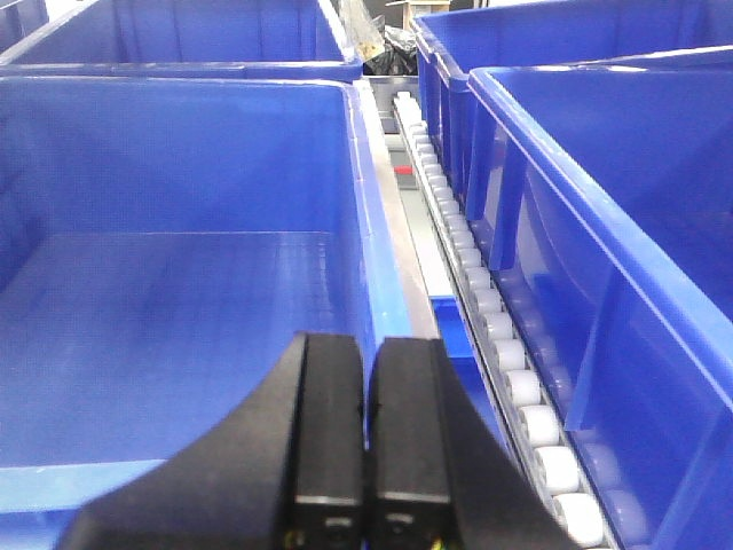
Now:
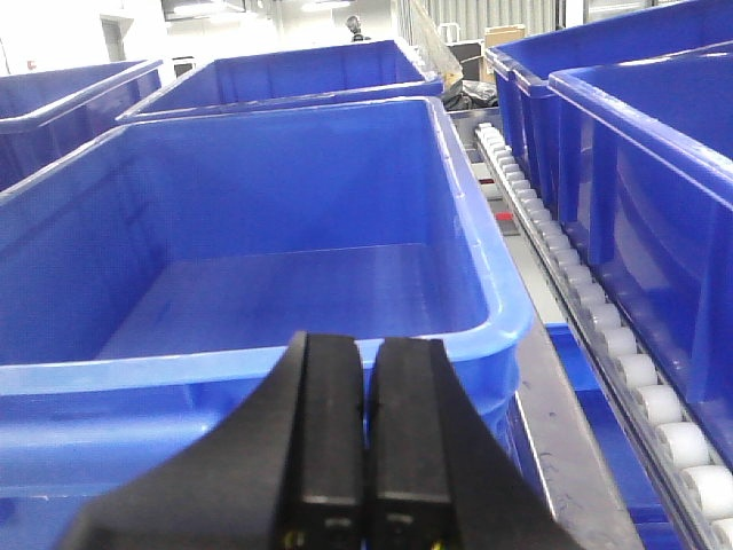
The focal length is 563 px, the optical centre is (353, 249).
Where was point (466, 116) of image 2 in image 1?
[386, 82]
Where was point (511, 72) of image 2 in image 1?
[433, 55]
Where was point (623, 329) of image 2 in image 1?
[515, 341]
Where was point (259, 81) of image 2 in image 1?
[164, 22]
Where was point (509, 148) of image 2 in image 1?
[425, 124]
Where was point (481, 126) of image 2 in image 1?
[400, 95]
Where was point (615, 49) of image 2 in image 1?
[535, 36]
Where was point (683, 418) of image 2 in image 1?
[560, 442]
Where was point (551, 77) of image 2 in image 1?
[471, 75]
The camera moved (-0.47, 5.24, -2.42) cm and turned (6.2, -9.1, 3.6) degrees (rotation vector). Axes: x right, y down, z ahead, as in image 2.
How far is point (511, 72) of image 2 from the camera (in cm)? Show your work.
In image 1: (433, 55)
Lens distortion: small
Corrected for the turn = (433, 55) rotated by (-6.2, 9.1, -3.6) degrees = (512, 108)
Shift in y = 108 − 72 = 36 px
Pixels from centre = 108 − 249 = -141 px
Depth = (focal length × move down − pixels from centre × move ahead) / shift = (563 × 5.24 − (-141) × (-2.42)) / 36 = (2950.12 − 341.22) / 36 = 2608.9 / 36 = 72.5 cm
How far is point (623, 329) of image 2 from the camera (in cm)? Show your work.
In image 1: (515, 341)
Lens distortion: small
Corrected for the turn = (515, 341) rotated by (-6.2, 9.1, -3.6) degrees = (631, 399)
Shift in y = 399 − 329 = 70 px
Pixels from centre = 399 − 249 = 150 px
Depth = (focal length × move down − pixels from centre × move ahead) / shift = (563 × 5.24 − 150 × (-2.42)) / 70 = (2950.12 − (-363)) / 70 = 3313.12 / 70 = 47.3 cm
